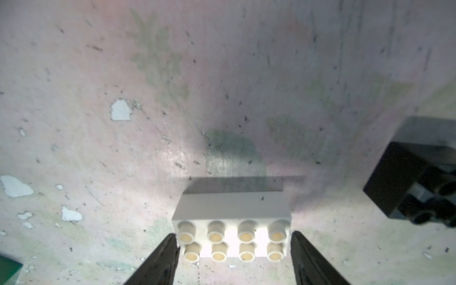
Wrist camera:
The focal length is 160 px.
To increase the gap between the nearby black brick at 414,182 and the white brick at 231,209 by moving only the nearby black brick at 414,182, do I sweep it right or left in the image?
Right
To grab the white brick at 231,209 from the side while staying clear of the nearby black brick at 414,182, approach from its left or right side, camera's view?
Left
